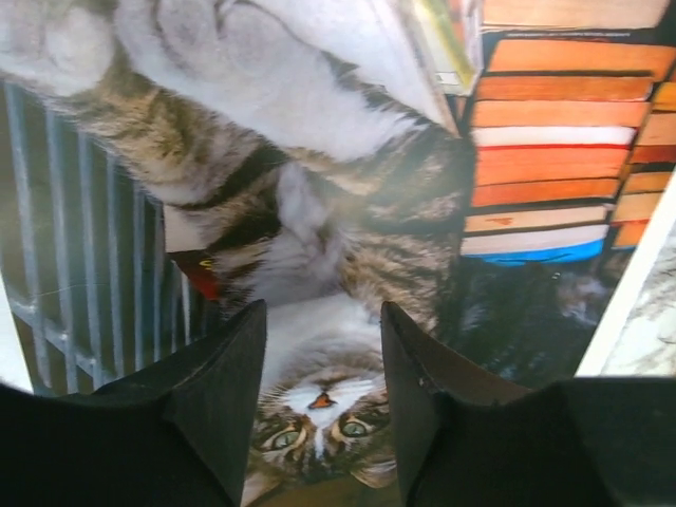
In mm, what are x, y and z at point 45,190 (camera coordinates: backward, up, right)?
(-111, 18, -80)

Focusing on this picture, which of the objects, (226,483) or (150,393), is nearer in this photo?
(150,393)

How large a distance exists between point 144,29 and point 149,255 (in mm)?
63

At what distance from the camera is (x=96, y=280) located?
4.97 inches

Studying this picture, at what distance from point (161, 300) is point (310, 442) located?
0.104m

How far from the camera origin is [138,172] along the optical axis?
116 millimetres

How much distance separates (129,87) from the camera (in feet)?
0.348

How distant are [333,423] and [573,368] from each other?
151 mm

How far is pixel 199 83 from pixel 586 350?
0.245 meters

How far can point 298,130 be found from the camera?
126 mm

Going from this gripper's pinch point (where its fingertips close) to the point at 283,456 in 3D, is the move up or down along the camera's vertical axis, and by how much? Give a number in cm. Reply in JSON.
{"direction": "down", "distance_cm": 7.4}

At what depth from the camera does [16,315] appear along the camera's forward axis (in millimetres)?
123

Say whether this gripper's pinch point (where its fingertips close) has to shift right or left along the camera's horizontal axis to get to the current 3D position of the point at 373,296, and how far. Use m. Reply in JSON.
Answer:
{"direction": "right", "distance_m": 0.019}

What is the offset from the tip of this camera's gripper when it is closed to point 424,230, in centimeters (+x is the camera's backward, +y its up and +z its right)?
(-1.1, 3.0, 3.9)

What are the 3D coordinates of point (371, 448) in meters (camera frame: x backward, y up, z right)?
(-0.213, -0.098, 0.015)

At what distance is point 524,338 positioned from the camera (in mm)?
215

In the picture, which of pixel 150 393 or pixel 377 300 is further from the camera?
pixel 377 300

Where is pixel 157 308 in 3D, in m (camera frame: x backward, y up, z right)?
(-0.137, -0.017, -0.061)

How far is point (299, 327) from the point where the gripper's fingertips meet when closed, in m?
0.017

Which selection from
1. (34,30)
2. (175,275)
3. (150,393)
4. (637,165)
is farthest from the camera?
(637,165)

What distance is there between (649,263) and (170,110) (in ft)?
0.826

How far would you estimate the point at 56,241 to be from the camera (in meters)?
0.117

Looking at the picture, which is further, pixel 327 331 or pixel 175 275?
pixel 327 331

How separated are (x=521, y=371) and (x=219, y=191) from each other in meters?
0.189

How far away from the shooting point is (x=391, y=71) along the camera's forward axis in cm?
12.7

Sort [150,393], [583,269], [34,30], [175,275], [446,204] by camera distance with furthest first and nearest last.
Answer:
[583,269] > [446,204] > [175,275] > [34,30] > [150,393]

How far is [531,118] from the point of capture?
0.153 meters
